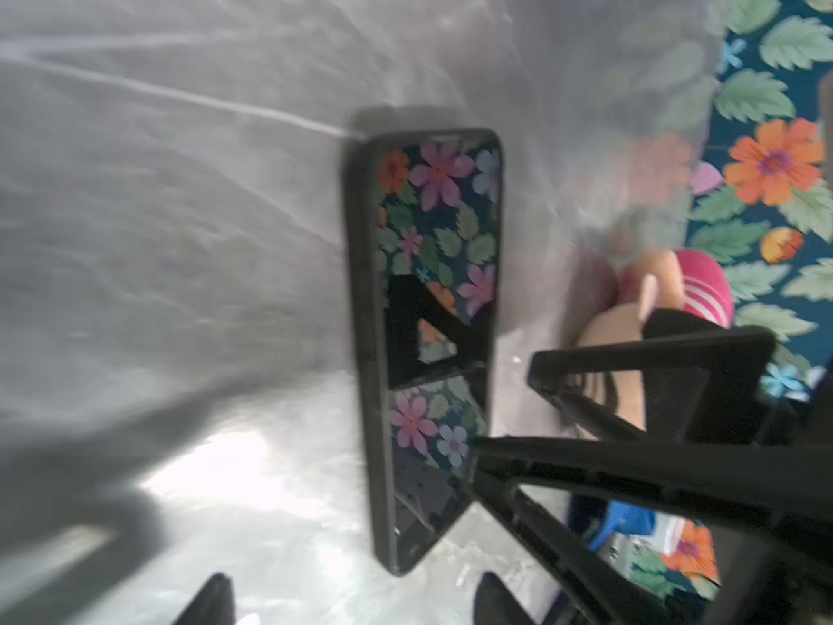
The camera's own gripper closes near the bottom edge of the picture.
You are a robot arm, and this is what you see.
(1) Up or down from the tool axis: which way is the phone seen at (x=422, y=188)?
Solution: up
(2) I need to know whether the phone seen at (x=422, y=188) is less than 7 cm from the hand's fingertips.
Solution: no
